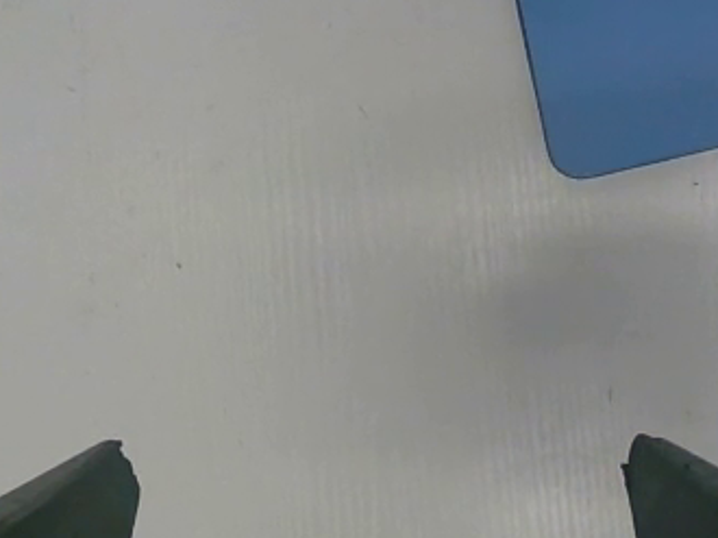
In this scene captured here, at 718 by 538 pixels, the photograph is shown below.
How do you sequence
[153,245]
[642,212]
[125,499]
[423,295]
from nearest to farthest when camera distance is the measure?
1. [125,499]
2. [642,212]
3. [423,295]
4. [153,245]

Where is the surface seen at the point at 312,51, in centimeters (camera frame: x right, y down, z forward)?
(-1.7, -8.1, 33.1)

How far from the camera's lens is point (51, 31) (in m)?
0.368

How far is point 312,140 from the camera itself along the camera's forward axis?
0.334 m

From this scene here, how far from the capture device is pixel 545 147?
0.305 m

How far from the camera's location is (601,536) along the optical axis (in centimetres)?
30.7

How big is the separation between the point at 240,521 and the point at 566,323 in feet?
0.532

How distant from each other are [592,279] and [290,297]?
0.387ft

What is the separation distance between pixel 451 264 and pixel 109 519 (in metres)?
0.204

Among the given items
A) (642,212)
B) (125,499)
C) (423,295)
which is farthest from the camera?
(423,295)

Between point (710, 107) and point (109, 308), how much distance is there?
25.0cm

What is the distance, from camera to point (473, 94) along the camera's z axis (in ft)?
1.025

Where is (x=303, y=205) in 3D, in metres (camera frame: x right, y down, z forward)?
(-0.021, -0.024, 0.337)

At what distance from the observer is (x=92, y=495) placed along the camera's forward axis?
0.415 feet

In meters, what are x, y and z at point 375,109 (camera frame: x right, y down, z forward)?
(0.006, -0.059, 0.324)

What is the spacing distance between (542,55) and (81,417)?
9.72 inches

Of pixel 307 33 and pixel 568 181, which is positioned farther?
pixel 307 33

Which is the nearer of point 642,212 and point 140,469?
point 642,212

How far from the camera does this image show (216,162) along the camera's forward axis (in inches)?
13.70

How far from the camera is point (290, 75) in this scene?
0.335 metres

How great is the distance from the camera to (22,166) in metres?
0.378

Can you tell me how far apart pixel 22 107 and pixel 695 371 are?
294 mm

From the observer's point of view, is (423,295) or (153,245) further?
(153,245)
